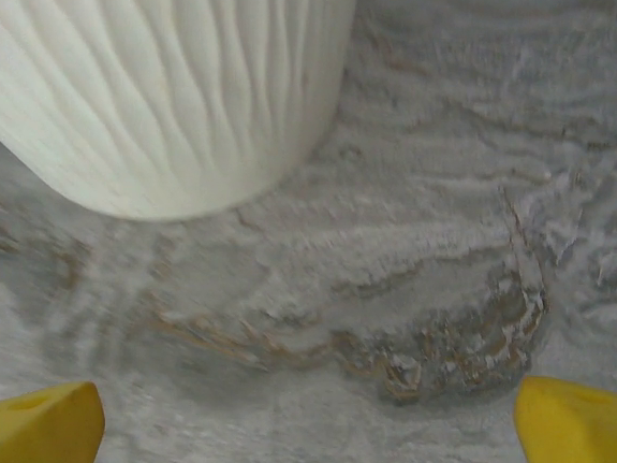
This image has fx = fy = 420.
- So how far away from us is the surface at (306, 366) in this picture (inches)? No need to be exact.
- The surface at (306, 366) sits about 8 inches away.
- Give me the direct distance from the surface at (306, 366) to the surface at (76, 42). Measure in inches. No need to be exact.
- Best guess: 6 inches.
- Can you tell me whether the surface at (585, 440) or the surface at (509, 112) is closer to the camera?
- That's the surface at (585, 440).
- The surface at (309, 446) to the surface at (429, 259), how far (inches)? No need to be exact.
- Roughly 5 inches in a straight line.
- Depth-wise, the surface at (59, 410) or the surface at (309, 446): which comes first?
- The surface at (59, 410) is in front.
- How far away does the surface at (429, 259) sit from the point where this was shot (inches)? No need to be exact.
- About 9 inches from the camera.
